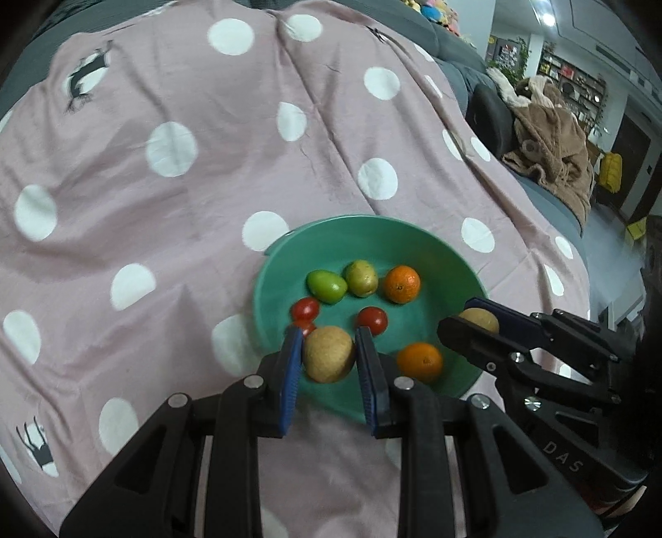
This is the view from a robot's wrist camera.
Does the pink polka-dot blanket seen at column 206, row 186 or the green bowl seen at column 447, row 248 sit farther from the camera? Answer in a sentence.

From the camera's viewpoint, the farther of the pink polka-dot blanket seen at column 206, row 186 and the green bowl seen at column 447, row 248 is the pink polka-dot blanket.

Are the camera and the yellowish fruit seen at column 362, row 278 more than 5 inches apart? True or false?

true

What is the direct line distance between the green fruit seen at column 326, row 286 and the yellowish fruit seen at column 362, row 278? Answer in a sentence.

The segment joining the green fruit seen at column 326, row 286 and the yellowish fruit seen at column 362, row 278 has a length of 1.6 inches.

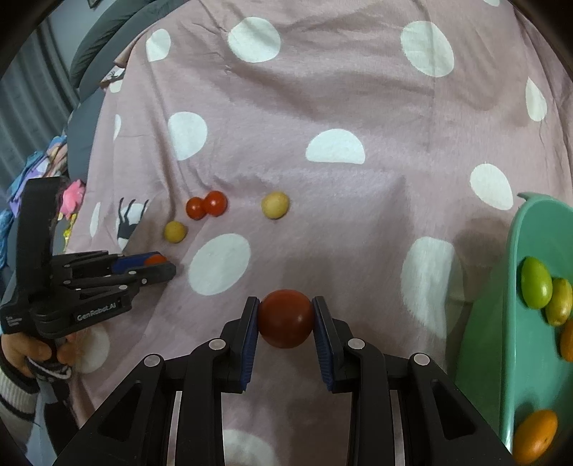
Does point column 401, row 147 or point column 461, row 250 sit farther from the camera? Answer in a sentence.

From the camera's viewpoint, the farther of point column 401, row 147 and point column 461, row 250 is point column 401, row 147.

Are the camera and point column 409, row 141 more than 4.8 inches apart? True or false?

true

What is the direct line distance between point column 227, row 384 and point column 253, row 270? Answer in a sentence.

The segment joining point column 227, row 384 and point column 253, row 270 has a length of 5.1 inches.

